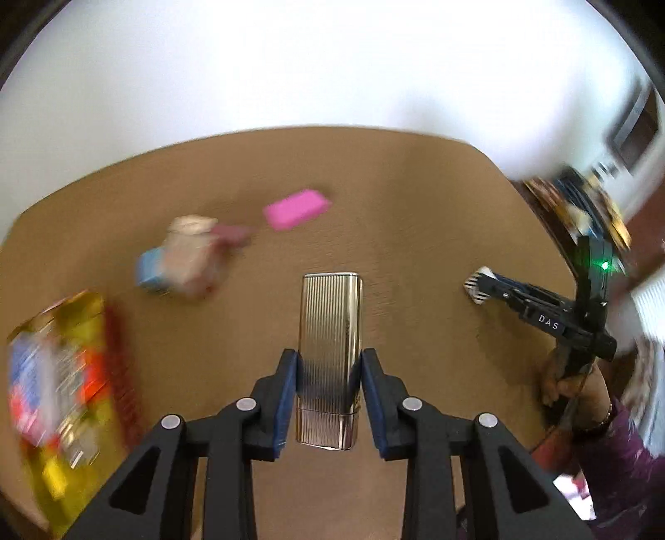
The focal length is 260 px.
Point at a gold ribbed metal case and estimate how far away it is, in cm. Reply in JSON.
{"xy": [328, 328], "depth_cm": 11.2}
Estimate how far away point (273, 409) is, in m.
0.078
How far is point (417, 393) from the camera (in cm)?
22.5
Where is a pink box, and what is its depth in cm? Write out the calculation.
Location: (297, 209)
Edge pixels: (267, 222), (325, 196)
Span in pixels = √((325 - 267)² + (222 - 196)²) = 64 px
True span ≈ 8.0 cm
Depth = focal length × true span / span in pixels = 260 × 8.0 / 64 = 32.5 cm
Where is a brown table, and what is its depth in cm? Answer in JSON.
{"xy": [416, 200], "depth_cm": 36.0}
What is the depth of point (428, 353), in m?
0.247
